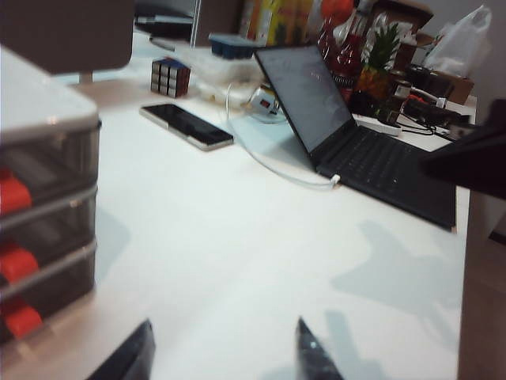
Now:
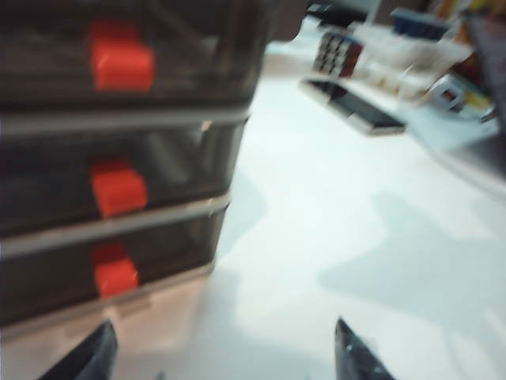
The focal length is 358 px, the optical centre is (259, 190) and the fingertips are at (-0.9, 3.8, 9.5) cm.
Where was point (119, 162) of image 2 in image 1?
[12, 245]
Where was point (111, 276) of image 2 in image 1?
[20, 320]
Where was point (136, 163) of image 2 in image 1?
[23, 240]
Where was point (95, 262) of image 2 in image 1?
[5, 314]
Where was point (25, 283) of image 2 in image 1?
out of view
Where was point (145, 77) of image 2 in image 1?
[26, 200]
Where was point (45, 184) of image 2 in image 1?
out of view
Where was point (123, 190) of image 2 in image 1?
[21, 264]
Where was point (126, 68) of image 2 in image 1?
[14, 199]
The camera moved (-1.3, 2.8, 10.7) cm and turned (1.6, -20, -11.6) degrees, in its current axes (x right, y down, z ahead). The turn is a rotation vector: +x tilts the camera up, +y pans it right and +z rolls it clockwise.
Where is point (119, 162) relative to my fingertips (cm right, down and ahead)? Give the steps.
Same point in image 1: (12, 245)
Lens distortion: small
Without the rotation = (12, 245) rotated by (-1.6, 20, 11.6) degrees = (159, 214)
Disparity in y = 214 − 162 = 52 px
Pixels from centre = 214 − 190 = 24 px
Depth = (focal length × move down − pixels from centre × move ahead) / disparity = (358 × 2.8 − 24 × 10.7) / 52 = (1002.4 − 256.8) / 52 = 745.6 / 52 = 14.3 cm
Right of the camera = (x − centre x) × depth / focal length = (119 − 259) × 14.3 / 358 = -5.6 cm
Down from the camera = (y − centre y) × depth / focal length = (162 − 190) × 14.3 / 358 = -1.1 cm
Offset = (right, down, depth) − fingertips = (-5.6, -1.1, 14.3) − (-0.9, 3.8, 9.5) = (-4.7, -4.9, 4.8) cm
Between the fingers? no
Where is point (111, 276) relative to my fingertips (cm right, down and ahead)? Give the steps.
Same point in image 1: (20, 320)
Lens distortion: small
Without the rotation = (20, 320) rotated by (-1.6, 20, 11.6) degrees = (152, 278)
Disparity in x = 152 − 111 = 41 px
Pixels from centre = 152 − 259 = -107 px
Depth = (focal length × move right − pixels from centre × move ahead) / disparity = (358 × (-1.3) − (-107) × 10.7) / 41 = (-465.4 − (-1144.9)) / 41 = 679.5 / 41 = 16.6 cm
Right of the camera = (x − centre x) × depth / focal length = (111 − 259) × 16.6 / 358 = -6.9 cm
Down from the camera = (y − centre y) × depth / focal length = (276 − 190) × 16.6 / 358 = 4.0 cm
Offset = (right, down, depth) − fingertips = (-6.9, 4.0, 16.6) − (-0.9, 3.8, 9.5) = (-6.0, 0.2, 7.1) cm
Between the fingers? no
